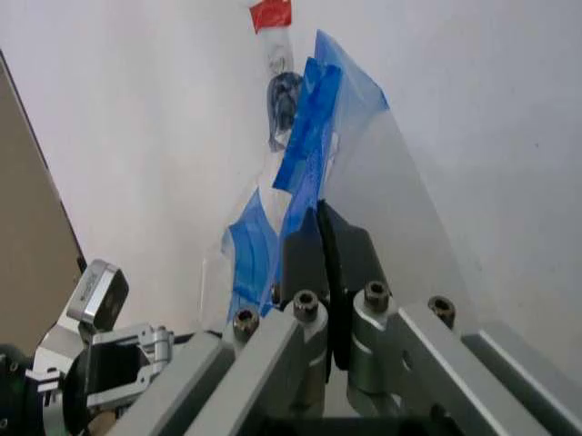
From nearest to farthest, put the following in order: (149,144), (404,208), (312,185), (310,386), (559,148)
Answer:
1. (310,386)
2. (312,185)
3. (559,148)
4. (404,208)
5. (149,144)

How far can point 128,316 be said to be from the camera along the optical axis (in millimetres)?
851

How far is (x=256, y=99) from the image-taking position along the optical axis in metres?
0.440

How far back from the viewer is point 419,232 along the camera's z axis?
376 millimetres

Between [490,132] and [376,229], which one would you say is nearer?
[490,132]

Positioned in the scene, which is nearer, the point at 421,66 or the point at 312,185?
the point at 312,185

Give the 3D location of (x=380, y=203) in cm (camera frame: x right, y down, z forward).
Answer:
(12.3, -1.7, 39.2)

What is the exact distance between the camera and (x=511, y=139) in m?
0.303

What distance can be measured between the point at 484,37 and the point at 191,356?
1.150 feet

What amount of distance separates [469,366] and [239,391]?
0.050 m

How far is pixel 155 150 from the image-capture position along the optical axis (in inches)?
23.00

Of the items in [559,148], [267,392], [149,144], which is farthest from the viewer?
[149,144]

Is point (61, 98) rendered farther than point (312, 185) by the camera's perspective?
Yes

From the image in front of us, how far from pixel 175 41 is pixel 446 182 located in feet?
1.446

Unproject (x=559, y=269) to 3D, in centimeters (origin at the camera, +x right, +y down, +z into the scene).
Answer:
(29.0, 3.9, 31.1)

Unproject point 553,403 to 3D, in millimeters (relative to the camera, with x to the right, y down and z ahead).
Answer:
(53, 28, 59)

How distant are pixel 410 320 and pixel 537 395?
27 millimetres

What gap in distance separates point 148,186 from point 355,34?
0.484 m

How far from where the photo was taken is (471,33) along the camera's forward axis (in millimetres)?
296

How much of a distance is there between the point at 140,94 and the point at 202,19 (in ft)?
0.646

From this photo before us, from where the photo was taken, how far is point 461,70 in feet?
1.013

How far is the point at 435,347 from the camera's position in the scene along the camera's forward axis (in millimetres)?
68

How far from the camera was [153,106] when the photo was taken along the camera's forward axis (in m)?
0.553
